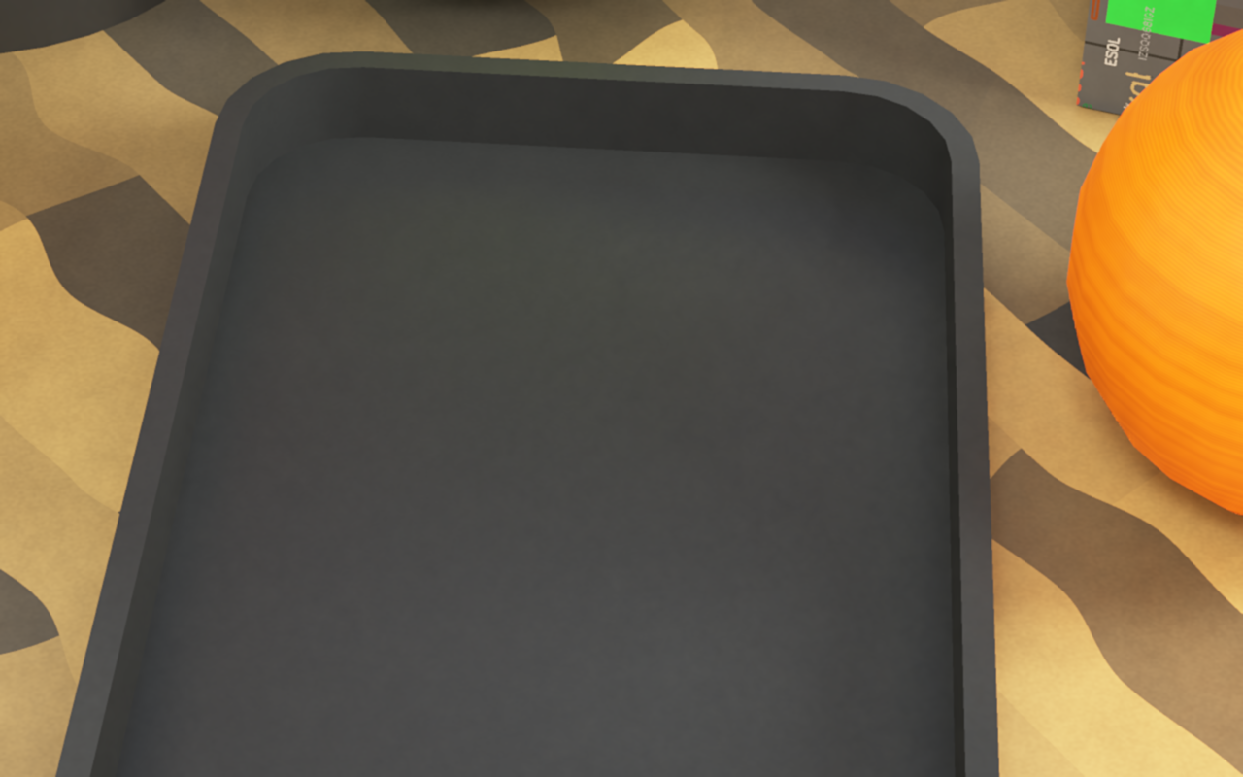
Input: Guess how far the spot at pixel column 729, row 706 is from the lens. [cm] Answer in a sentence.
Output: As far as I can tell, the spot at pixel column 729, row 706 is 45.5 centimetres from the camera.
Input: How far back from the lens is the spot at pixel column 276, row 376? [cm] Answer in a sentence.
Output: The spot at pixel column 276, row 376 sits 50.3 centimetres from the camera.
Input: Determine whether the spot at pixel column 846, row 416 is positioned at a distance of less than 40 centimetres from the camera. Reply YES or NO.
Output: NO.
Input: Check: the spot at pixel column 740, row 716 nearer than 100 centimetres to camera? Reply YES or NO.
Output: YES.
